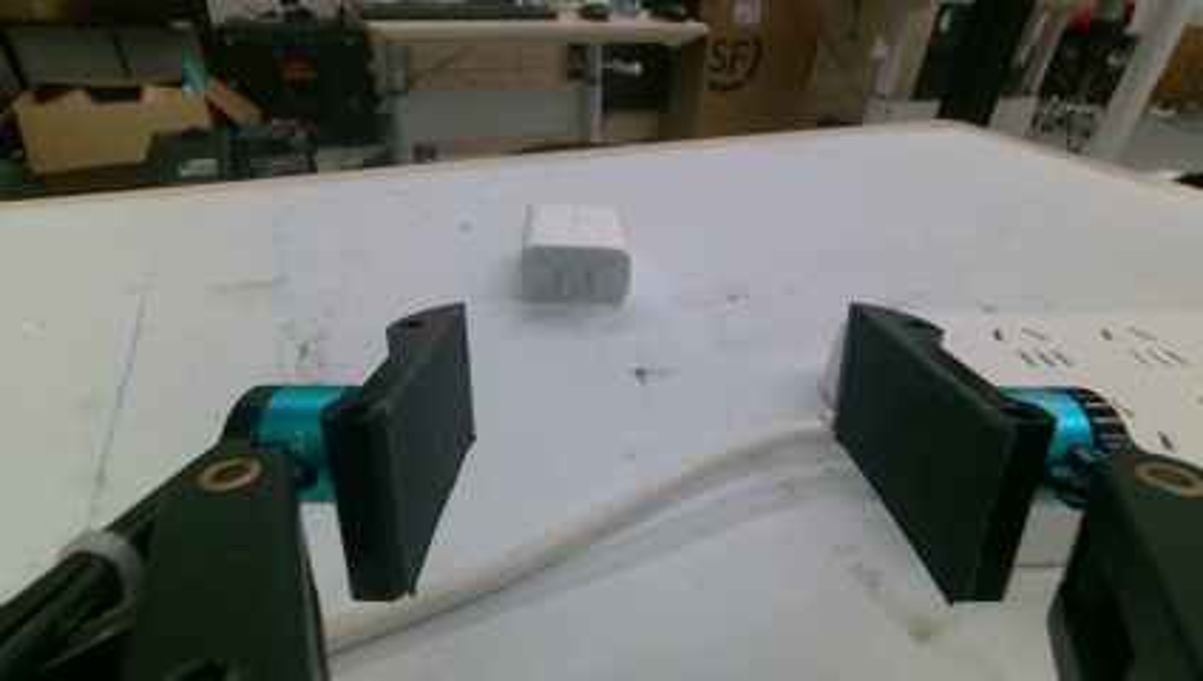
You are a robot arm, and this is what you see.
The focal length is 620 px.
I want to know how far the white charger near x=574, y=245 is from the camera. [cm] 26 centimetres
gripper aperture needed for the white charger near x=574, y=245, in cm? 4 centimetres
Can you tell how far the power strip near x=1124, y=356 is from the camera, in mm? 206 millimetres
